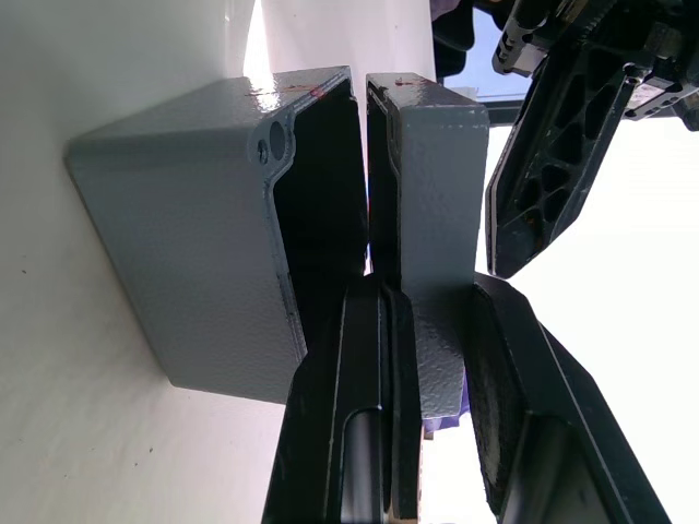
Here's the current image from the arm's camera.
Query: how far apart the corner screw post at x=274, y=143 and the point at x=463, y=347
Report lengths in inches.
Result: about 2.2 inches
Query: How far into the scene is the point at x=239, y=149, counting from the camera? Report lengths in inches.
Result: about 2.8 inches
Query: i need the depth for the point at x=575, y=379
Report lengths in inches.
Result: about 2.5 inches
